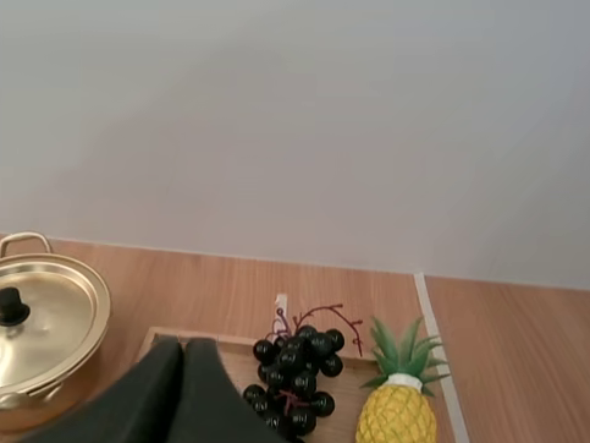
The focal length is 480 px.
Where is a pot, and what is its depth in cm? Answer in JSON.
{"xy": [1, 346], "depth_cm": 38.9}
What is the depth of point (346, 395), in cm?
43.4
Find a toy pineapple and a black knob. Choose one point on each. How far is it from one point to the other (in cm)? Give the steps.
Toy pineapple: at (396, 430), depth ≈ 34.7 cm
Black knob: at (12, 311), depth ≈ 40.1 cm
Gap across the image ≈ 31.7 cm
Depth gap = 40.1 - 34.7 = 5.4 cm
Total distance = √(gap across the image² + depth gap²) = √(31.7² + 5.4²) = 32.2 cm
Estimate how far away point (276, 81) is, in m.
0.461
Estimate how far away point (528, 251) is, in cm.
54.4
